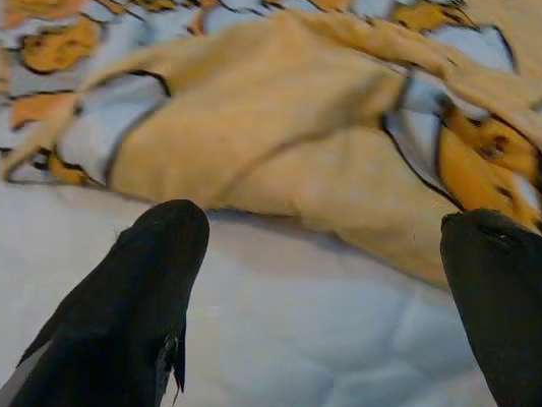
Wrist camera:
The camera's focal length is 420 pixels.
Not the pixel distance, the real one: how far is point column 265, row 14 from point column 316, row 245 (inches)? 13.3 inches
Range to point column 265, row 14 (inches)? 19.9 inches
So how far away from us is point column 353, row 267 in this picture (inches)? 11.5 inches
I'd like the distance from the camera to point column 9, row 101. Answer in inches. 17.9 inches
Need to know if point column 157, row 72 is further from the camera than point column 384, row 376. Yes or no? yes
What's the depth to point column 316, row 245 (inches)? 11.8 inches
